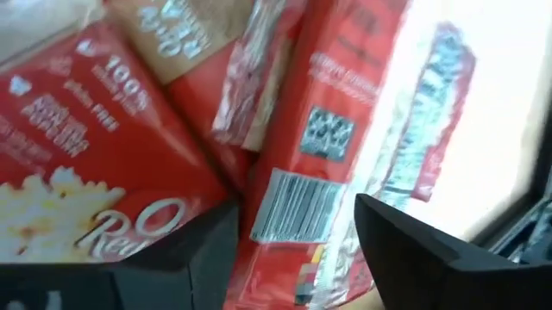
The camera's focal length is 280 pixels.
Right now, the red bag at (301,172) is 0.013 metres from the gripper tips.
